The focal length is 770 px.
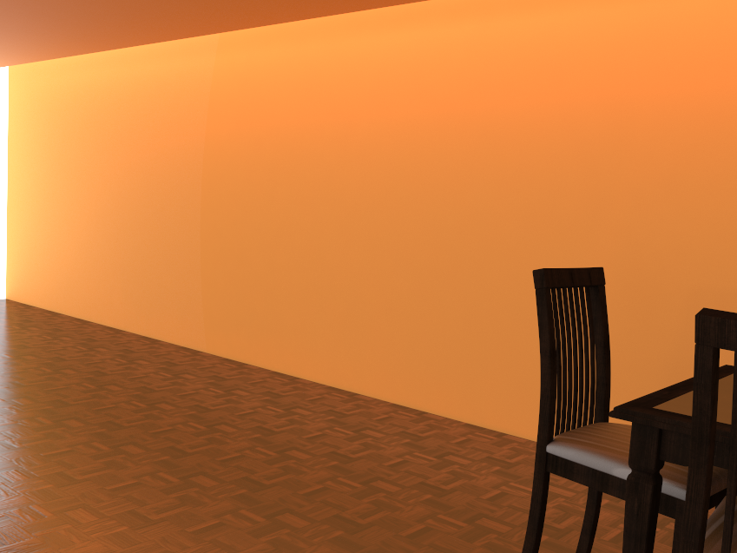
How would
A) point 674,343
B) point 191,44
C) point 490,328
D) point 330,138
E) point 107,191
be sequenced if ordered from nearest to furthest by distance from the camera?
point 674,343, point 490,328, point 330,138, point 191,44, point 107,191

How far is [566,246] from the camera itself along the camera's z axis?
304cm

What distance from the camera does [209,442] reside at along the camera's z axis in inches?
115

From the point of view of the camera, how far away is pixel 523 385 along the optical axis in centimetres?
319

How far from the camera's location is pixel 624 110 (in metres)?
2.87

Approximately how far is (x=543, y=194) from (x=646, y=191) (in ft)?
1.38

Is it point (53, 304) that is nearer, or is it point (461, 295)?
point (461, 295)

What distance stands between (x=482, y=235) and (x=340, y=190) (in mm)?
865

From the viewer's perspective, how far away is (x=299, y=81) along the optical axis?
401 cm

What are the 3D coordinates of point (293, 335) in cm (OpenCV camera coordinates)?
(-40, 31, 409)

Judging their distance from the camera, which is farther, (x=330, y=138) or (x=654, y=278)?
(x=330, y=138)

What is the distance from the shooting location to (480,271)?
3313mm

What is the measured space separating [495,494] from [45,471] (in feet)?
4.83

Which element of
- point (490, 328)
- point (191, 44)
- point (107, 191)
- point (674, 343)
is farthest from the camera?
point (107, 191)

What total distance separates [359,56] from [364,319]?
1.27m

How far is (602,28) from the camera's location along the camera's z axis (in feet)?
9.58

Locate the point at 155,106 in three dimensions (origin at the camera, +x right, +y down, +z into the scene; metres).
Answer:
(-1.33, -1.06, 4.86)

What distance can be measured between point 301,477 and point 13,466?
944mm

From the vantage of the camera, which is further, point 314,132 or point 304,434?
point 314,132

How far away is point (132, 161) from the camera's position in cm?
505

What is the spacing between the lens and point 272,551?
2.03 metres

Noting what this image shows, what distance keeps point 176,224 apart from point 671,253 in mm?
3029

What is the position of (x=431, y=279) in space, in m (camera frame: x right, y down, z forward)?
(0.28, 0.01, 3.49)
